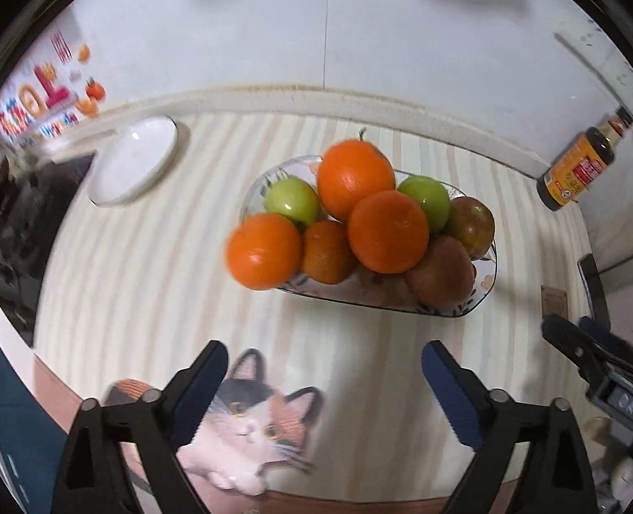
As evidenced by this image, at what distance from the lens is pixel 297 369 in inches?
8.76

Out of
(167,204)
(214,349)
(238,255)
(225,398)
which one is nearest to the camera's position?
(214,349)

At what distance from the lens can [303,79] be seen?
0.29 metres

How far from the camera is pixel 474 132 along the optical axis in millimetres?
294

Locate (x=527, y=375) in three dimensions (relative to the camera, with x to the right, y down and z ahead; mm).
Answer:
(263, 143, 209)

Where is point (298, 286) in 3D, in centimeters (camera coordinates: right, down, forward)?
(-1.6, 2.6, 23.0)

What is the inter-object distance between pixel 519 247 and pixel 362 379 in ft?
0.90

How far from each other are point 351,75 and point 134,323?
0.41 meters

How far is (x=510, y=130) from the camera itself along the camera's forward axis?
0.884 ft

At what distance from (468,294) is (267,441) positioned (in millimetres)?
234

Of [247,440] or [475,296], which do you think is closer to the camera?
[247,440]

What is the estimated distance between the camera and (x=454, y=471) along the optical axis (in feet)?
0.57

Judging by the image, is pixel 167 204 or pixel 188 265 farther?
pixel 167 204

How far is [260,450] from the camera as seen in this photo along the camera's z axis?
191mm

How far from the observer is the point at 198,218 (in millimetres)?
280

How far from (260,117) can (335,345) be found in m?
0.33

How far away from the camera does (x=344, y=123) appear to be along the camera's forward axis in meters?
0.34

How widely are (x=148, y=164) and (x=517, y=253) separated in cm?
54.4

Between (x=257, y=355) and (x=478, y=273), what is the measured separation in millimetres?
247

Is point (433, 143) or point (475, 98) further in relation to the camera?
point (433, 143)

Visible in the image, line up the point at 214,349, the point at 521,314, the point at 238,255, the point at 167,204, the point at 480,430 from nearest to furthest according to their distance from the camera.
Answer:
the point at 480,430 → the point at 214,349 → the point at 238,255 → the point at 521,314 → the point at 167,204

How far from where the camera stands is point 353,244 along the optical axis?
185mm

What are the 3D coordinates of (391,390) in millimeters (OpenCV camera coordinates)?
(72, 129, 214)
